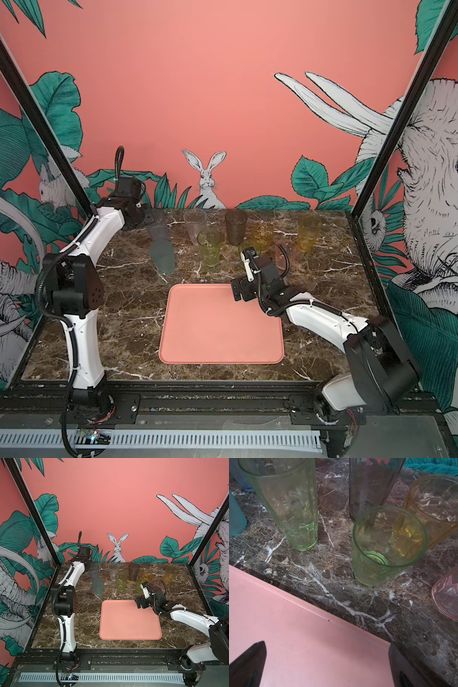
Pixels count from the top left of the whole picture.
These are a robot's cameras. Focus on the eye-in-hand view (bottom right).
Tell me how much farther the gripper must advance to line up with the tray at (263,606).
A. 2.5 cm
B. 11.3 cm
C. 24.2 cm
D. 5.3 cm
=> B
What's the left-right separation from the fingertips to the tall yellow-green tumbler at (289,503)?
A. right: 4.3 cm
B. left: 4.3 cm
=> B
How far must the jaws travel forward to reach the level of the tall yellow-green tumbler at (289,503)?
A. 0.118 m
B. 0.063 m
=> A
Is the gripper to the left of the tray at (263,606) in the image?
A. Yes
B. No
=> B
